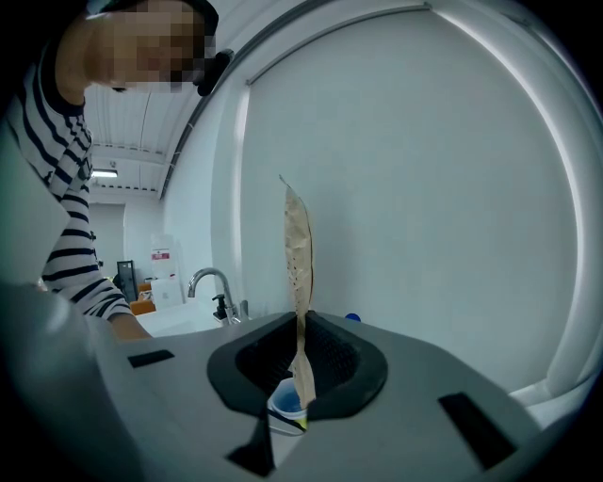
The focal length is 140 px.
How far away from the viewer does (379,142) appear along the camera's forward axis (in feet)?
1.229

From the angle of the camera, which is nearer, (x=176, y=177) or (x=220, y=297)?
(x=220, y=297)

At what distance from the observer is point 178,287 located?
3.858 ft

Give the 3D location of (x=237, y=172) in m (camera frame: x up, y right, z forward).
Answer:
(0.413, -0.396, 0.784)

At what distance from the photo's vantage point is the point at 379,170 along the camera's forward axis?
1.255 feet

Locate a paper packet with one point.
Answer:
(297, 273)

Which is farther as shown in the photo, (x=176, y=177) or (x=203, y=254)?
(x=176, y=177)

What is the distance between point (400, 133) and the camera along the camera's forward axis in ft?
1.094

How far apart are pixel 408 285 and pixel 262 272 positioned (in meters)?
0.588

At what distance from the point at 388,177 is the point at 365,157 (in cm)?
10.3

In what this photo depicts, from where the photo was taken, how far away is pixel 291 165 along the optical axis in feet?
1.853

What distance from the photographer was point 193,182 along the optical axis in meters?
0.885

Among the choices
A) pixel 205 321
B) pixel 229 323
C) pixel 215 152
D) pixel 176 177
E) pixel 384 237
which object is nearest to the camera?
pixel 384 237

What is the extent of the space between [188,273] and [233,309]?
0.826 meters

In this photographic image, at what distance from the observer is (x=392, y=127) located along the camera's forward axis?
1.133ft

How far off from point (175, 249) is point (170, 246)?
2.81 inches

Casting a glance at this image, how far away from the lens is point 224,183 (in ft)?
2.357

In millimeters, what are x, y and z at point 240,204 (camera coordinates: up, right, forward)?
(200, -351, 763)
